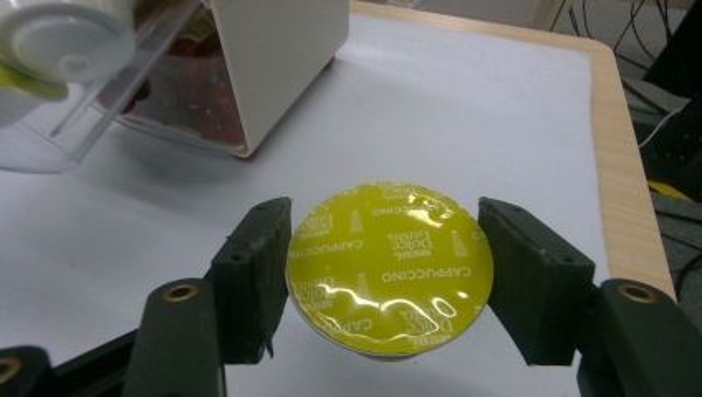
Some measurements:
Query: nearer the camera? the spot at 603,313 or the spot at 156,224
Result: The spot at 603,313.
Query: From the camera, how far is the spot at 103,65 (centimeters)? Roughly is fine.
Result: 12 centimeters or so.
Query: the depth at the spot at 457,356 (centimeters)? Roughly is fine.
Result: Close to 16 centimeters.
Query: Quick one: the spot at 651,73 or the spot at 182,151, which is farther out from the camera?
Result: The spot at 651,73 is further away.
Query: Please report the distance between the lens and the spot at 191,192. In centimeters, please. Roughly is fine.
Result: Looks like 22 centimeters.
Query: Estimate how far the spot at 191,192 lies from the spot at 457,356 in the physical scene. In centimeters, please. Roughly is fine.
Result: About 17 centimeters, straight-line.
